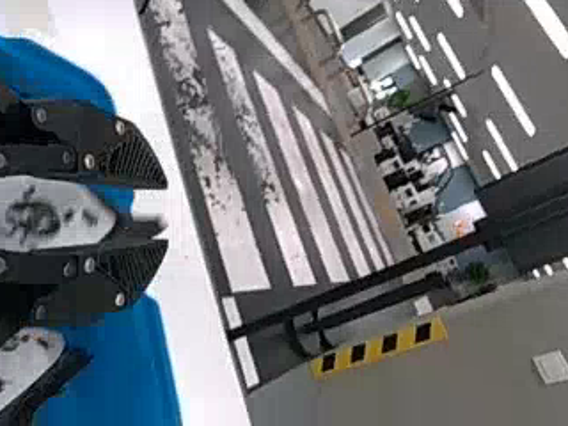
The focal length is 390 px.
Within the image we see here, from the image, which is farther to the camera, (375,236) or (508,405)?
(375,236)

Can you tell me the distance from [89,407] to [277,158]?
3175mm

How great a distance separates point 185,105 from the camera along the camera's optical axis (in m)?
2.294

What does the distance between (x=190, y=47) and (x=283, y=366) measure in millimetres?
2217

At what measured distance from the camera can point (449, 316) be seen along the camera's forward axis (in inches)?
79.92

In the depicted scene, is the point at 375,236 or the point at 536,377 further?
the point at 375,236

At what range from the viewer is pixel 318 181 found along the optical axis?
4.252 m

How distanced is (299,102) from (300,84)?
33.63 inches

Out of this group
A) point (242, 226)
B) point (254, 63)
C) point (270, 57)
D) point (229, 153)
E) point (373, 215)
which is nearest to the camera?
point (242, 226)

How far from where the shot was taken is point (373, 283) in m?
1.431

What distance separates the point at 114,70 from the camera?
0.504 meters

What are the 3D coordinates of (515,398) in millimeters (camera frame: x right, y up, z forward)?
(1095, -878, 1797)

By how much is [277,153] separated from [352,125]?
4.507 meters

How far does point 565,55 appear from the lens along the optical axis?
12.162 feet

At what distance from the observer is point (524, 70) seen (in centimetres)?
489.2

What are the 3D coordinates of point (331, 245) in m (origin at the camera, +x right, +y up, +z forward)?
(0.445, -0.310, 3.647)

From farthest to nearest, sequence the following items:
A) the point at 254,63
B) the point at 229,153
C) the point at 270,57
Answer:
the point at 270,57, the point at 254,63, the point at 229,153

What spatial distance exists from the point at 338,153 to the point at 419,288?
4.138 m

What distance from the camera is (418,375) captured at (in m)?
2.005

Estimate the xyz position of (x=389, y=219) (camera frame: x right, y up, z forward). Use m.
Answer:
(2.073, -0.121, 7.543)

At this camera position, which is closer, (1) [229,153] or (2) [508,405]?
(2) [508,405]

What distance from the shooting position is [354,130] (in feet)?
24.794

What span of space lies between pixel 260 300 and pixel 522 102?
17.657 ft
